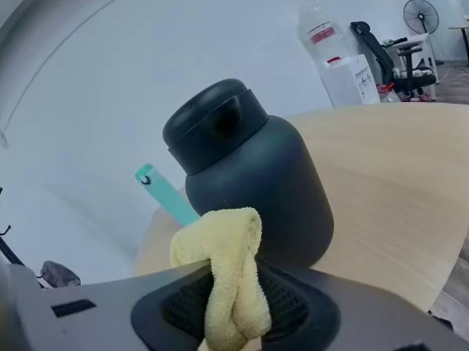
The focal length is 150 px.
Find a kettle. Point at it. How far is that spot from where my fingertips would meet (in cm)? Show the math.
Where the fingertips would meet: at (225, 255), depth ≈ 10.7 cm
Kettle: at (249, 177), depth ≈ 10.9 cm
Forward = object depth − fingertip depth = 10.9 − 10.7 = 0.2 cm
Right of the fingertips ≈ 1.7 cm
Down from the fingertips ≈ -5.8 cm
Distance = √(forward² + right² + down²) = √(0.2² + 1.7² + (-5.8)²) = 6.0 cm
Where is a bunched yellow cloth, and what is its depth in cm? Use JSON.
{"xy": [222, 271], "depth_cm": 9.4}
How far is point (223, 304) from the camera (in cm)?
8.6
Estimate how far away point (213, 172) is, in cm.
11.8
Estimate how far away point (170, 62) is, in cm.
78.7
